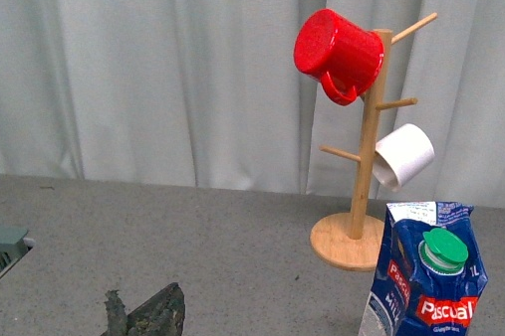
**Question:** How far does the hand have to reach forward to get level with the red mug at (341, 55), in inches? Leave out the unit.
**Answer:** 13.5

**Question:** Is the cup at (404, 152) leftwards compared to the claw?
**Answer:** No.

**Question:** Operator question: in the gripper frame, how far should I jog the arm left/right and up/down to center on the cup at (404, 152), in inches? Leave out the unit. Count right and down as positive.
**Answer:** (4.4, 4.2)

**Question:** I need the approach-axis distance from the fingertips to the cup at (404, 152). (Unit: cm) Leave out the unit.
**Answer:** 40.7

